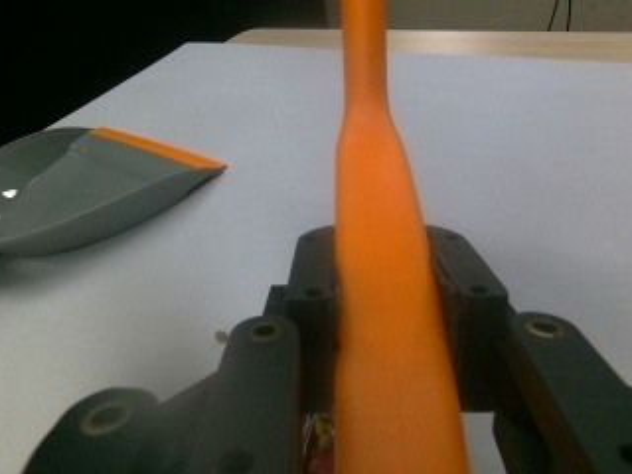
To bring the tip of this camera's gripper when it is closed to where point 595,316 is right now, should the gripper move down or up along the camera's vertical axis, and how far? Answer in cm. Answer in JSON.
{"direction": "down", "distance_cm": 2.2}

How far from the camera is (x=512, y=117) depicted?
10.45 inches

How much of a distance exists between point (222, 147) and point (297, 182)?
9.0cm

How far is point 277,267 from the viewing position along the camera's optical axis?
8.69 inches

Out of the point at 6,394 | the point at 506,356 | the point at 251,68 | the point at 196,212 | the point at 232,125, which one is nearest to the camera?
the point at 506,356

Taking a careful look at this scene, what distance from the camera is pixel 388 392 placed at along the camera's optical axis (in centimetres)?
7.2

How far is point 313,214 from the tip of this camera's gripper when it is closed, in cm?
13.5

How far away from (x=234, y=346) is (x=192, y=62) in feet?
1.604

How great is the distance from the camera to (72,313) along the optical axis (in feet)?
0.770

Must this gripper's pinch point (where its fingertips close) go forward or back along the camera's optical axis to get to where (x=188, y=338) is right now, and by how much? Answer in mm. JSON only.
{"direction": "forward", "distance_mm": 90}

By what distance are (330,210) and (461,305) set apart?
0.562ft

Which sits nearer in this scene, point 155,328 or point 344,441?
point 344,441

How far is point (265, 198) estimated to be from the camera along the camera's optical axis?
266 millimetres

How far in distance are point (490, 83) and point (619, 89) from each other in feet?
0.262

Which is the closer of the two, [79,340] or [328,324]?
[328,324]

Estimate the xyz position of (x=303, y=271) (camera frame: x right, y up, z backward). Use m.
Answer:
(-0.002, -0.007, -0.088)

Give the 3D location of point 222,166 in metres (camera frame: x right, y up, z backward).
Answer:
(-0.064, 0.049, -0.301)

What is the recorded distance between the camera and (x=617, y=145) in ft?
0.732

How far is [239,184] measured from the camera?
28.5cm

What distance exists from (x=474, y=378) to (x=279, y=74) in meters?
0.378

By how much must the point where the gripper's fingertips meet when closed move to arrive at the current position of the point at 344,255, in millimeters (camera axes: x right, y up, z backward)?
(-9, 4, 18)

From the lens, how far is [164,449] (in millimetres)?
59

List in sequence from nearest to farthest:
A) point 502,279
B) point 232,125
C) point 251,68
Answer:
point 502,279 < point 232,125 < point 251,68

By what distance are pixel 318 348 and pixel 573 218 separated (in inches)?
6.70

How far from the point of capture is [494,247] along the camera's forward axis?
0.194m

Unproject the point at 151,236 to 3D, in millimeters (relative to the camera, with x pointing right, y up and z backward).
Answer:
(-101, 1, -268)

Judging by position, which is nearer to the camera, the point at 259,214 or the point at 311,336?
the point at 311,336
